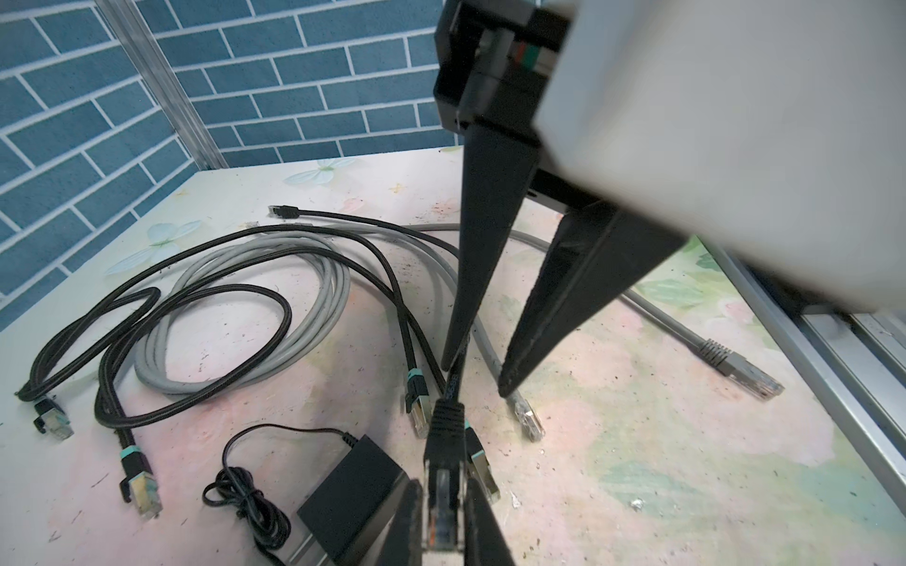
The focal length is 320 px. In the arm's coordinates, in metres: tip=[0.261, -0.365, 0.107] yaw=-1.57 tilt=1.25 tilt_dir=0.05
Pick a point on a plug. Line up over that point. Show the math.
Plug: at (442, 510)
Where the gripper would land: (437, 493)
Error right in the image: about 0.002 m
Error up in the image: about -0.006 m
Image right, in the arm's axes = (cos(yaw), sin(yaw)) = (cos(-1.57), sin(-1.57)) = (0.001, -1.000)
Image up, in the arm's axes = (-sin(yaw), cos(yaw)) = (1.000, 0.001)
Move = error right * image right + error up * image up = 0.002 * (0.001, -1.000) + (-0.006) * (1.000, 0.001) = (-0.006, -0.002) m
Goal = tip + move = (0.261, -0.365) + (-0.006, -0.002) = (0.255, -0.367) m
Distance to move = sqrt((-0.006)^2 + (-0.002)^2) = 0.006 m
Lined up to begin with (within 0.02 m)? 0.006 < 0.02, so yes
